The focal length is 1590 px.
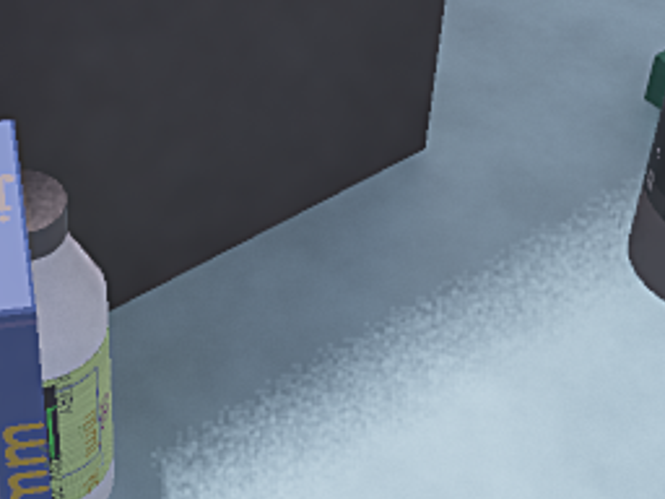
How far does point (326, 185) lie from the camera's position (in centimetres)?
72.7

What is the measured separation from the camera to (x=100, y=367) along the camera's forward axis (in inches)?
21.78

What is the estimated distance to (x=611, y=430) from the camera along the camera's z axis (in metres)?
0.648

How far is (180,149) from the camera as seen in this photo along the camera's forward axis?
0.642 metres

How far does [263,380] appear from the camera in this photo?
2.145ft
